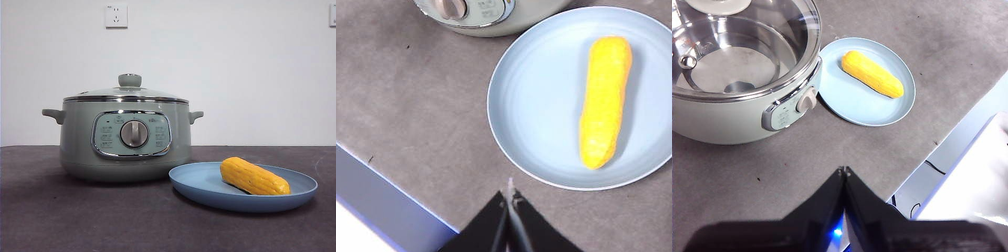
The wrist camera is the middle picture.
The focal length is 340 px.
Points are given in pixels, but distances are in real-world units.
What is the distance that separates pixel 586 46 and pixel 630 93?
2.90 inches

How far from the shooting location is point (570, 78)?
356 millimetres

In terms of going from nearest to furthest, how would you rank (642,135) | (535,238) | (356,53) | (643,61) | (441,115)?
1. (535,238)
2. (642,135)
3. (643,61)
4. (441,115)
5. (356,53)

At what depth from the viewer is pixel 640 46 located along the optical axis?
13.54 inches

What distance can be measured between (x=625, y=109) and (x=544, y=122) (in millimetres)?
79

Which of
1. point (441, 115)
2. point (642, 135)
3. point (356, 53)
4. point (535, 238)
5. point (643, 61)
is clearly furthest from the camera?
point (356, 53)

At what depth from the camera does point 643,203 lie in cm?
29.1

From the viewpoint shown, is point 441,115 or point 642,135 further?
point 441,115

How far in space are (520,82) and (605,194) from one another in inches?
5.81

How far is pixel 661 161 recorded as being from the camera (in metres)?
0.282

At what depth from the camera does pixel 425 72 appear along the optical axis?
42.8cm

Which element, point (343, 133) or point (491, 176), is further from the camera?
point (343, 133)

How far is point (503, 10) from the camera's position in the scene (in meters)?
0.338

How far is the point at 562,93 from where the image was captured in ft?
1.152

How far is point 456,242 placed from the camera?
88mm

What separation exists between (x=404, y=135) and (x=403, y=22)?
0.176 m

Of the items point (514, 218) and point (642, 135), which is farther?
point (642, 135)

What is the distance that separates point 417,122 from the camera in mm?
400

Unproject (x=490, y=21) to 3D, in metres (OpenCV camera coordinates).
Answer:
(-0.014, -0.108, 0.351)

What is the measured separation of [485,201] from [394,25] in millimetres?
294

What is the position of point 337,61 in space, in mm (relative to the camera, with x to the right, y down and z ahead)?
(-235, -91, 484)

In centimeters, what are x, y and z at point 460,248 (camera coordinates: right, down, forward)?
(-1.1, 3.1, 8.5)

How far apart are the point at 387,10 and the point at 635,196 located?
41.9cm
